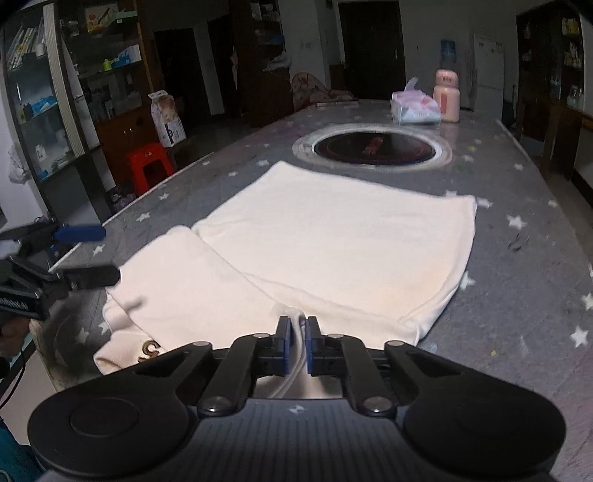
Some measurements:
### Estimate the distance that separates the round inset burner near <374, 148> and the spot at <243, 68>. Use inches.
I get 147.0 inches.

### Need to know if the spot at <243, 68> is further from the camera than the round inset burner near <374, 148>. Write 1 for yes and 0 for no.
1

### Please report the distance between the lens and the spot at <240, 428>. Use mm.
About 49 millimeters from the camera.

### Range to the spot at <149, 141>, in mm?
I'd estimate 1907 millimeters.

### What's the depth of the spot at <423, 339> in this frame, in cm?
Depth: 16.7 centimeters.

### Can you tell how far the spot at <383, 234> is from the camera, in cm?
Looks like 25.4 centimeters.

